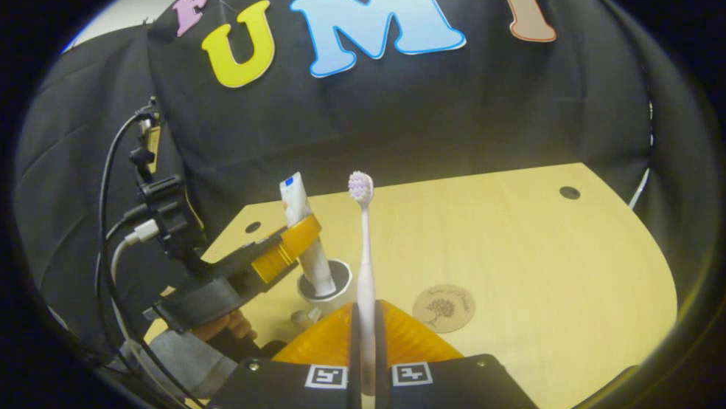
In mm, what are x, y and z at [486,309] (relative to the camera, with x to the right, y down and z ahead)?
(177, 171, 275)

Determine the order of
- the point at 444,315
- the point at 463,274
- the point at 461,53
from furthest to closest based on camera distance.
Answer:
1. the point at 461,53
2. the point at 463,274
3. the point at 444,315

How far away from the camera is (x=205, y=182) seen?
0.824 metres

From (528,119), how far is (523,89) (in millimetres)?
88

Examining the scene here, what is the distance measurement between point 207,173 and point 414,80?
0.826 m

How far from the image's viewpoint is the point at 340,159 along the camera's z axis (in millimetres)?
647

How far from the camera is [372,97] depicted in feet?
1.683

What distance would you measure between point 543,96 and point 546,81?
46 millimetres

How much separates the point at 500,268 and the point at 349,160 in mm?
485

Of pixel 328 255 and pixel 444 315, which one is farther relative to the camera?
pixel 328 255

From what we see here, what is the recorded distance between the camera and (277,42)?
45.4cm

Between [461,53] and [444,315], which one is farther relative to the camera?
[461,53]

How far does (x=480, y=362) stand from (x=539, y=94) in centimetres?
61.9

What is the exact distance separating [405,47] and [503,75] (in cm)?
23.3

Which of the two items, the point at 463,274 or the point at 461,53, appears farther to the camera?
the point at 461,53

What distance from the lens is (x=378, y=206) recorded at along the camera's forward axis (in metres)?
0.596

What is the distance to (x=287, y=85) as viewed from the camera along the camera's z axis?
53.3 cm

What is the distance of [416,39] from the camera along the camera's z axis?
38.7cm

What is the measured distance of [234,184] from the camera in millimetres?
789

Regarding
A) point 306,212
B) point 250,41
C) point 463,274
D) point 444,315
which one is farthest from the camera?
point 250,41

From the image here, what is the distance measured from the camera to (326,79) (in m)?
0.504

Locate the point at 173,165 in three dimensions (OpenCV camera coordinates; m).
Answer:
(-0.754, -0.174, 0.707)

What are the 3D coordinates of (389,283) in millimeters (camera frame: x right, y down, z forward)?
(44, 148, 373)
